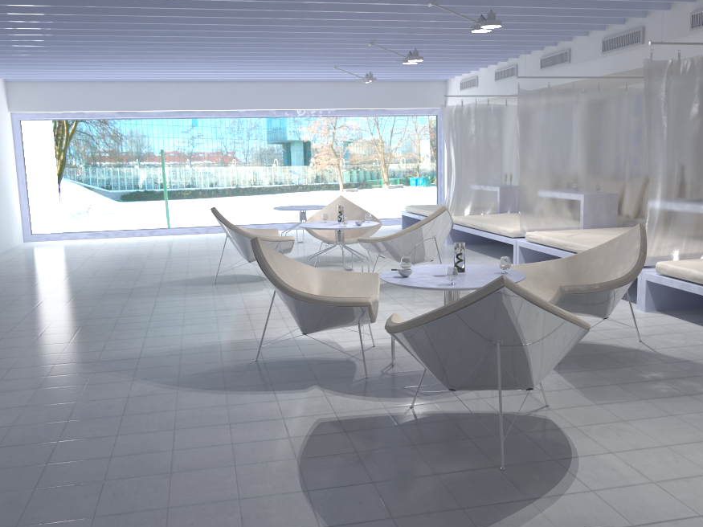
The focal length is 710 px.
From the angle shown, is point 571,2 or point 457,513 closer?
point 457,513

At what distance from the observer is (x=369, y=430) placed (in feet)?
10.5

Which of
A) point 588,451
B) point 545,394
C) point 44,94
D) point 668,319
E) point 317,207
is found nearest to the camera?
point 588,451

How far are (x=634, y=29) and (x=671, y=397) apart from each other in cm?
469

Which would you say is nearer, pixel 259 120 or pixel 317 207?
pixel 317 207

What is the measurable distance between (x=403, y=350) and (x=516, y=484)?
6.23ft

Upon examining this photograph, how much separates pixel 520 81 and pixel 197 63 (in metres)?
4.26

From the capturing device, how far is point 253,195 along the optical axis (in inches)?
535

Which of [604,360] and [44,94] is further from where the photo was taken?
[44,94]

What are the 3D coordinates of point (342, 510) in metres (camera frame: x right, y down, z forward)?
(-0.03, 0.86, 2.47)

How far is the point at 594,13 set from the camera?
22.0 ft

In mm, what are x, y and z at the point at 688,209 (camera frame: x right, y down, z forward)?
(2552, -411, 5381)

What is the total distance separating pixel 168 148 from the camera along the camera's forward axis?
13155 millimetres

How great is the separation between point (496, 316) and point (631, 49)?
537cm

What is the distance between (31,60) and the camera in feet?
29.3

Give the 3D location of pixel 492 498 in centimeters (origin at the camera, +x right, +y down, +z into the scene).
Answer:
(50, 84, 252)

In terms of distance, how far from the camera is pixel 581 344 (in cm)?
452

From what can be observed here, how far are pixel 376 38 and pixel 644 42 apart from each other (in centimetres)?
270

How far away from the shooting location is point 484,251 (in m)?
8.96

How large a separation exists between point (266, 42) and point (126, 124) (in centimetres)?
603

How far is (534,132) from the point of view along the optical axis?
7.38m

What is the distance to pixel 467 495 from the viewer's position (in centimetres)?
255

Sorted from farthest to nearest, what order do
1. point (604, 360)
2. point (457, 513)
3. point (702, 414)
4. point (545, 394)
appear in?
point (604, 360) → point (545, 394) → point (702, 414) → point (457, 513)
